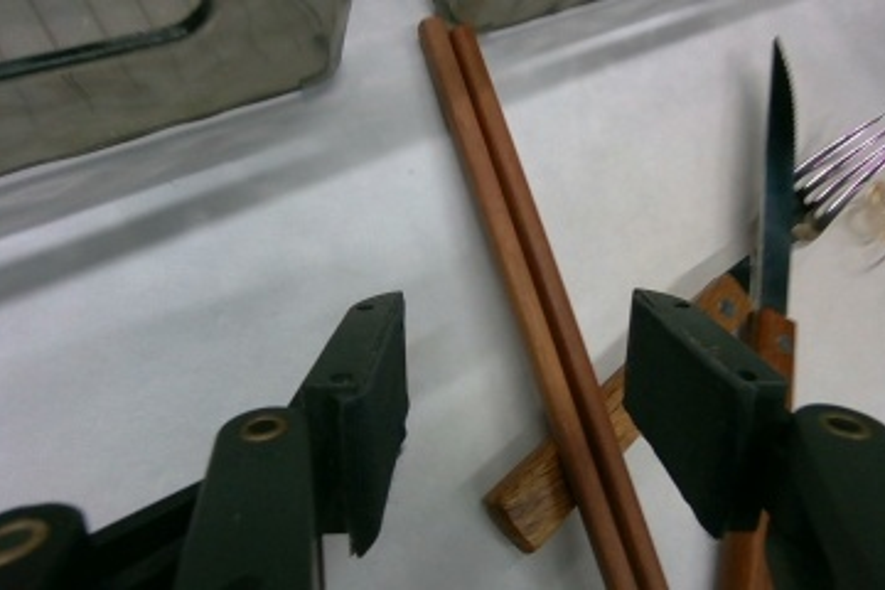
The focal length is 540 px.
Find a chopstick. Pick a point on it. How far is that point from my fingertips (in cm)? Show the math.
Where the fingertips would meet: pixel (519, 330), depth ≈ 11.4 cm
Chopstick: pixel (628, 561), depth ≈ 12.6 cm
Forward = object depth - fingertip depth = 12.6 - 11.4 = 1.2 cm
Right of the fingertips ≈ 2.7 cm
Down from the fingertips ≈ 5.6 cm
Straight-line distance = √(forward² + right² + down²) = √(1.2² + 2.7² + 5.6²) = 6.3 cm
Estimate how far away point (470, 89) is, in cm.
15.4
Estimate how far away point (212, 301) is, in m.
0.119
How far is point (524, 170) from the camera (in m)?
0.158
